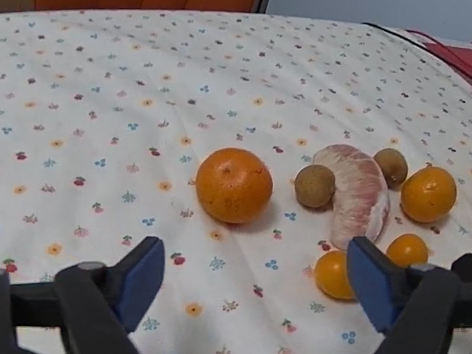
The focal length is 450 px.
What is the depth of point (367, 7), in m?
1.432
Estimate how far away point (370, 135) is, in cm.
37.4
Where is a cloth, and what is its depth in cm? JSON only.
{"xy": [32, 145], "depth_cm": 26.8}
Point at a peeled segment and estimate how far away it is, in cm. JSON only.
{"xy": [359, 211], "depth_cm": 27.1}
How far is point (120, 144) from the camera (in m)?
0.290
